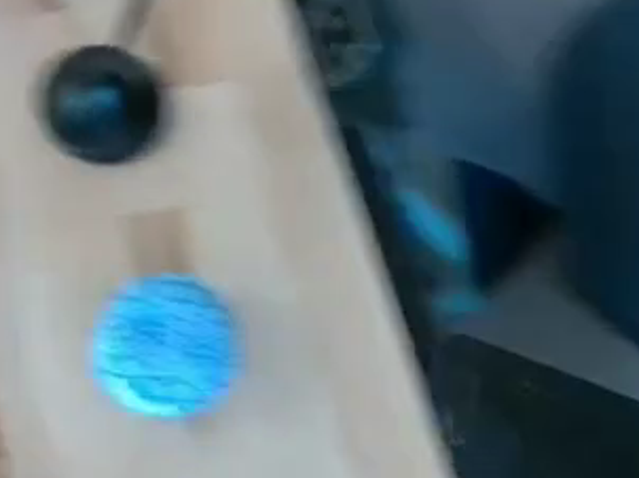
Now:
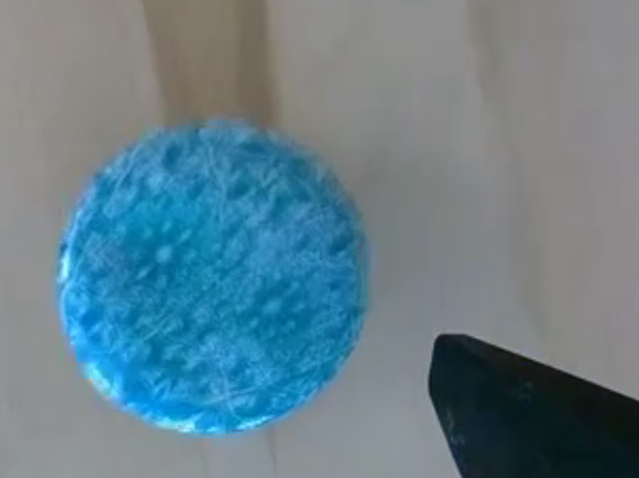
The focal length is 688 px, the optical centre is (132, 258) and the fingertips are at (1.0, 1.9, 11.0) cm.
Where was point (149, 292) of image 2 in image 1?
[143, 346]
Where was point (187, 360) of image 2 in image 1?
[164, 377]
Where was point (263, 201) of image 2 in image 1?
[191, 305]
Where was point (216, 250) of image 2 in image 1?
[173, 327]
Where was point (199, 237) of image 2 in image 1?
[164, 321]
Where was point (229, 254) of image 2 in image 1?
[179, 329]
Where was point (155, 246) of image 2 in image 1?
[145, 325]
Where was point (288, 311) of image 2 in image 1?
[207, 354]
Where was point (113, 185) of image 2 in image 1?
[121, 299]
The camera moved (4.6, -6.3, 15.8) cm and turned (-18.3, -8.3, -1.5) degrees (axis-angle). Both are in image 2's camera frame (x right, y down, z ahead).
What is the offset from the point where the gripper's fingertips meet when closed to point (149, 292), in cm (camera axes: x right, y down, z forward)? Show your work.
In image 1: (143, 346)
Lens distortion: small
Corrected for the turn = (143, 346) rotated by (18.3, 8.3, 1.5) degrees = (246, 125)
Parallax in y = 125 - 292 = -167 px
Pixels from centre = 125 - 258 = -133 px
Depth = (focal length · move down - pixels from centre · move ahead) / parallax = (688 · (-6.3) - (-133) · 15.8) / (-167) = (-4334.4 - (-2101.4)) / (-167) = -2233 / (-167) = 13.4 cm
Right of the camera = (x - centre x) · depth / focal length = (149 - 132) · 13.4 / 688 = 0.3 cm
Down from the camera = (y - centre y) · depth / focal length = (292 - 258) · 13.4 / 688 = 0.7 cm
From the fingertips = (right, down, depth) - fingertips = (0.3, 0.7, 13.4) - (1.0, 1.9, 11.0) = (-0.7, -1.2, 2.4) cm
Between the fingers? no
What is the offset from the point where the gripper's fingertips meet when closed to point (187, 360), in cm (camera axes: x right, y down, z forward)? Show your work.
In image 1: (164, 377)
Lens distortion: small
Corrected for the turn = (164, 377) rotated by (18.3, 8.3, 1.5) degrees = (266, 157)
Parallax in y = 157 - 360 = -203 px
Pixels from centre = 157 - 258 = -101 px
Depth = (focal length · move down - pixels from centre · move ahead) / parallax = (688 · (-6.3) - (-101) · 15.8) / (-203) = (-4334.4 - (-1595.8)) / (-203) = -2738.6 / (-203) = 13.5 cm
Right of the camera = (x - centre x) · depth / focal length = (187 - 132) · 13.5 / 688 = 1.1 cm
Down from the camera = (y - centre y) · depth / focal length = (360 - 258) · 13.5 / 688 = 2.0 cm
From the fingertips = (right, down, depth) - fingertips = (1.1, 2.0, 13.5) - (1.0, 1.9, 11.0) = (0.1, 0.1, 2.5) cm
Between the fingers? no
